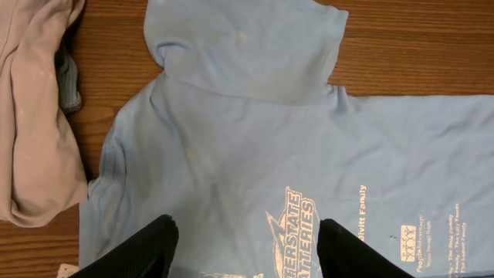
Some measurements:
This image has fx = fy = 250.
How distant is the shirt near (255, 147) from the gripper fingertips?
6.6 inches.
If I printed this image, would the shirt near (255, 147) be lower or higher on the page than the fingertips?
Higher.
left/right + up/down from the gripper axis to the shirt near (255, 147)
Right 0.3 inches / down 1.9 inches.
